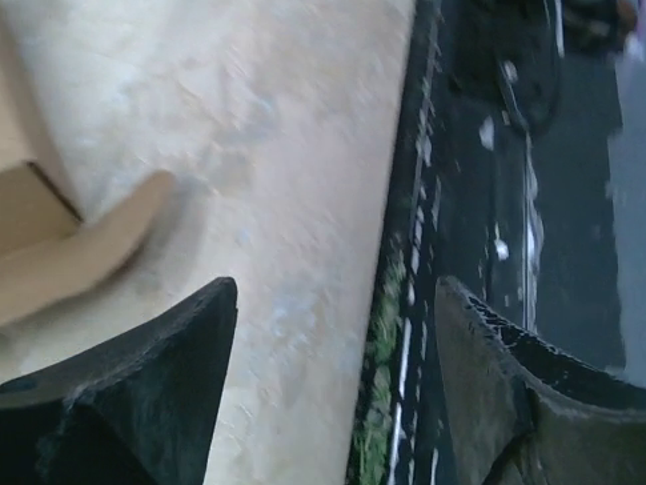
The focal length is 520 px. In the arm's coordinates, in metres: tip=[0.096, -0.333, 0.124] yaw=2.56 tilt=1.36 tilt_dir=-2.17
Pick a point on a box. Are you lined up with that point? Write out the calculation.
Box: at (12, 249)
Spot straight below the gripper: (325, 376)
Gap right in the image ≈ -0.148 m
Gap up in the image ≈ 0.050 m
Image right, in the arm's axes = (cos(yaw), sin(yaw)) = (cos(2.56), sin(2.56)) = (-0.836, 0.549)
Image up, in the arm's axes = (-sin(yaw), cos(yaw)) = (-0.549, -0.836)
Move = gap right × image right + gap up × image up = -0.148 × (-0.836, 0.549) + 0.050 × (-0.549, -0.836) = (0.096, -0.123) m
Goal = tip + move = (0.096, -0.333) + (0.096, -0.123) = (0.192, -0.456) m
Length of the move = √(0.096² + (-0.123)²) = 0.156 m
Lined up (within 0.02 m)? 0.156 ≥ 0.02, so no
